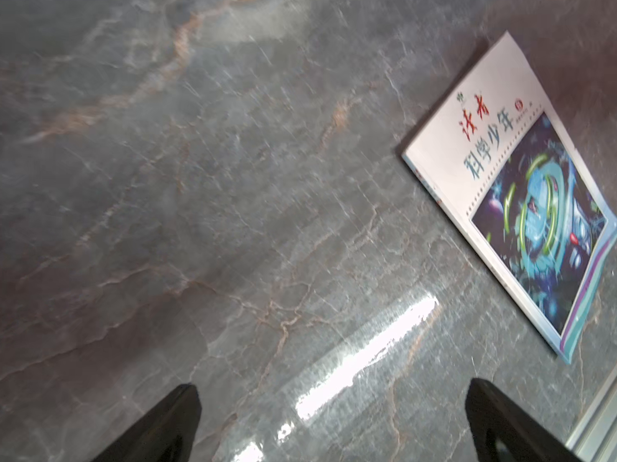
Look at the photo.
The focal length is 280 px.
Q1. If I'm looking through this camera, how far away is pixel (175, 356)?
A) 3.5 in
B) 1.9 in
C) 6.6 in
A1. C) 6.6 in

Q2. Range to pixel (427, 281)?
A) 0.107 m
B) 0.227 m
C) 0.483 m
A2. B) 0.227 m

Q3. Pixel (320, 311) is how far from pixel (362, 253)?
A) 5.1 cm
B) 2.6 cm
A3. A) 5.1 cm

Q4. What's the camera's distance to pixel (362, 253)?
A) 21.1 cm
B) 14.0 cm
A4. A) 21.1 cm

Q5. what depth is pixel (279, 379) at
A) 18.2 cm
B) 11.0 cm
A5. A) 18.2 cm

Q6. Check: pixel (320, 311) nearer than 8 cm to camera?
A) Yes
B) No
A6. B) No

